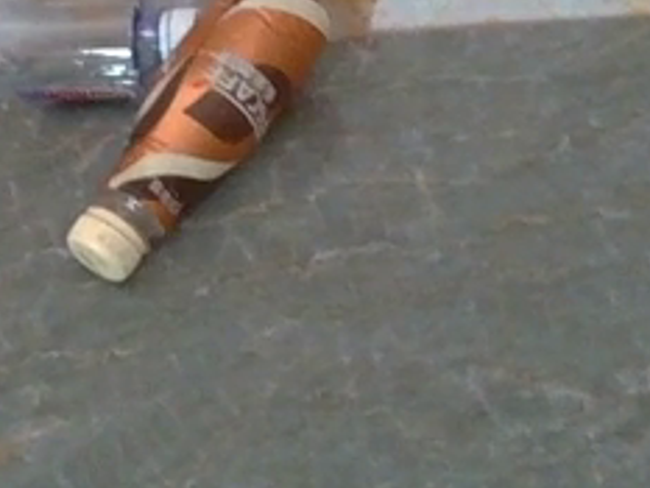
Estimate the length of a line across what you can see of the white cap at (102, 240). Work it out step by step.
True size ≈ 3.3 cm
Edge pixels: (78, 216), (132, 270)
Apparent size = √((132 − 78)² + (270 − 216)²) = 76 px
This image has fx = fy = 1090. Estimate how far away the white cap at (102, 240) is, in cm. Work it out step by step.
Depth = focal length × true size / apparent size = 1090 × 3.3 / 76 = 47.3 cm
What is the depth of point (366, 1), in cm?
57.5
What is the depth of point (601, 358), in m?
0.410
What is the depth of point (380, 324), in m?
0.442
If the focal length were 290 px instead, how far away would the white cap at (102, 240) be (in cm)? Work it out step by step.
Depth = focal length × true size / apparent size = 290 × 3.3 / 76 = 12.6 cm
